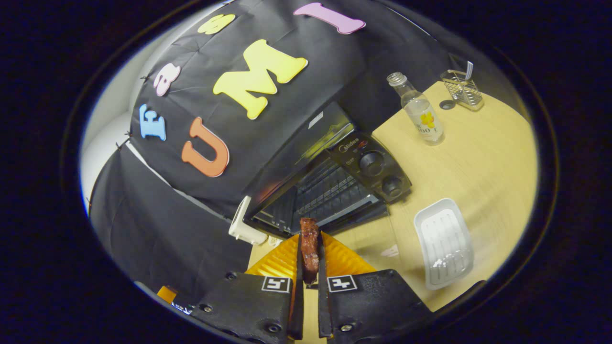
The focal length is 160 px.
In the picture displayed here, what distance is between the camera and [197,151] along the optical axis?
65.3 centimetres

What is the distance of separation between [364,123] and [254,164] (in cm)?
52.8

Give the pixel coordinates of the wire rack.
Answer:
(330, 193)

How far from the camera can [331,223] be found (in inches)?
14.00

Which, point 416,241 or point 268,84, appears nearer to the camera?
point 416,241

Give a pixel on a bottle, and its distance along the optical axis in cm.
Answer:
(421,109), 20.8 cm

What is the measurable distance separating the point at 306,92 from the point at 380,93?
28.8 centimetres

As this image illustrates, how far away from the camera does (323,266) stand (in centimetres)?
7.9

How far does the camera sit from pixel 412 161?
29.8 cm

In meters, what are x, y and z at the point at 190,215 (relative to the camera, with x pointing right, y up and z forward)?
(-0.675, -0.262, 0.674)

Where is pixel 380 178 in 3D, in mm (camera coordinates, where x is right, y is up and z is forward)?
(126, -5, 237)

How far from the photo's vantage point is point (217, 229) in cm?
71.6

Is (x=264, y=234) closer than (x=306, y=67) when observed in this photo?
No

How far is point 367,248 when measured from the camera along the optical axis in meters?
0.280

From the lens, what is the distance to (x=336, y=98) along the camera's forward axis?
50.1 cm

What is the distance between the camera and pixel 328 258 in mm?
90

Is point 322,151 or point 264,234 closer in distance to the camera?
point 322,151

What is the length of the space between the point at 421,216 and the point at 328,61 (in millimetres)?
602

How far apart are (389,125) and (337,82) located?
0.258 m

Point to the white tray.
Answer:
(443, 242)

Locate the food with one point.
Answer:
(309,248)
